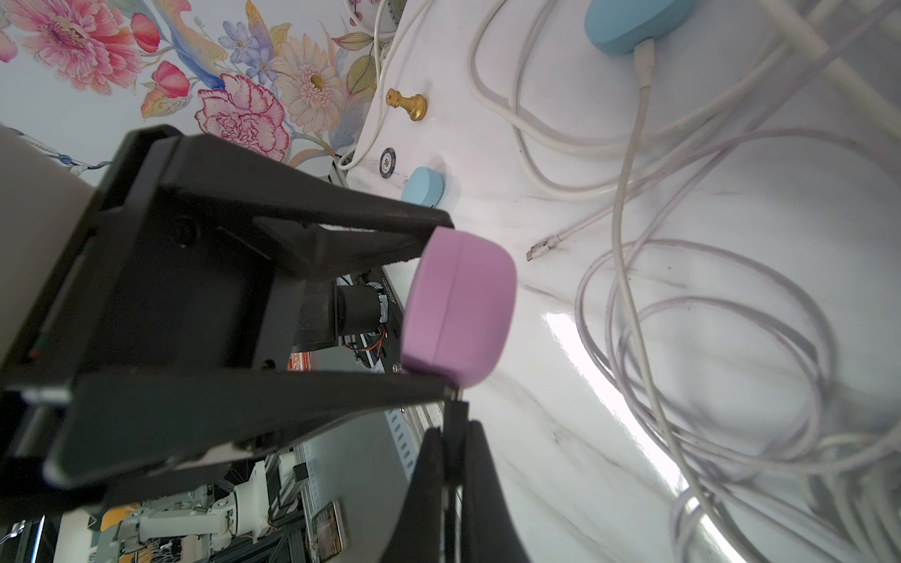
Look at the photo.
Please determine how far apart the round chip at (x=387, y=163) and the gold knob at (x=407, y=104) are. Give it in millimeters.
Roughly 91 mm.
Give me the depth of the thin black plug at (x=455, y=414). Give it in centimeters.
The camera is 8.5 cm from the thin black plug at (x=455, y=414).
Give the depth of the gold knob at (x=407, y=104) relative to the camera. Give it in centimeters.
The depth is 37.8 cm.
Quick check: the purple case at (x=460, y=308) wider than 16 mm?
yes
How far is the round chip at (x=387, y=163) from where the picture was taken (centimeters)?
Estimated at 45.0 cm.
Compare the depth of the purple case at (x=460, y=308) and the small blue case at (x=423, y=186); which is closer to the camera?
The purple case is closer.
